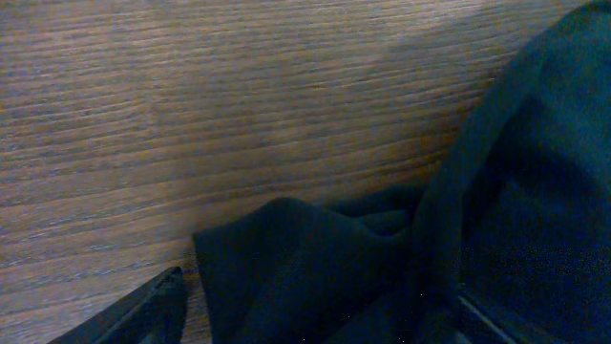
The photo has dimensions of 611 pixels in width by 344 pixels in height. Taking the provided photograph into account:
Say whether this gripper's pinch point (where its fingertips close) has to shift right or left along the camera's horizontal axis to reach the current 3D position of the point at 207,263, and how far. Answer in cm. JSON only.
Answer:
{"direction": "left", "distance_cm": 3.2}

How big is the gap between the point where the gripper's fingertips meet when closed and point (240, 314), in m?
0.025

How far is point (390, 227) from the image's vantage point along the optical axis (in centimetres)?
11.0

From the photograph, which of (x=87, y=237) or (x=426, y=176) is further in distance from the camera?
(x=426, y=176)

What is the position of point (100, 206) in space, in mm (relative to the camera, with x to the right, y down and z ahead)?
(-68, 11, 101)

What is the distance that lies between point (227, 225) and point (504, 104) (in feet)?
0.373

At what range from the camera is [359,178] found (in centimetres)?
11.7

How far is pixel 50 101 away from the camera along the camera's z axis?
103 mm

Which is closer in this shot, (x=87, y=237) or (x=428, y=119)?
(x=87, y=237)

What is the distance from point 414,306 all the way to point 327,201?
0.046 meters

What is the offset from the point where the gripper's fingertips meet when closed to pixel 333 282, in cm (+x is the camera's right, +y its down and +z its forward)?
(1.0, 0.2, 0.7)

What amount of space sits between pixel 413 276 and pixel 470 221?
33mm

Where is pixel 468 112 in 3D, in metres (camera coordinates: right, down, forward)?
(0.068, -0.025, 0.129)

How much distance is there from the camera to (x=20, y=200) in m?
0.098

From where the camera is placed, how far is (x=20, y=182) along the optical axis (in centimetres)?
9.8

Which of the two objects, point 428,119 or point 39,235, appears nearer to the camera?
point 39,235

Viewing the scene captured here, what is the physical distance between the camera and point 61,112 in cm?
10.3

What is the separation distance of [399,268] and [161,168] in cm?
8.9

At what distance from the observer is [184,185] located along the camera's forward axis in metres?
0.107

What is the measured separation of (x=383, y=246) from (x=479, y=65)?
0.090 metres

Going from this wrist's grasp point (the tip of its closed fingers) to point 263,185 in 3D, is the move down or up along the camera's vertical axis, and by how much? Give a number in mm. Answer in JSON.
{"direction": "up", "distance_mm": 29}

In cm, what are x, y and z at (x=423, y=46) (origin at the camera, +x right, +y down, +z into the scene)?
(4.9, -5.3, 12.9)

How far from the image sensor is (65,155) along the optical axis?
102mm

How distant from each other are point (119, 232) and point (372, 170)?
91 millimetres

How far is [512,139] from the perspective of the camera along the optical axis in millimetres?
121
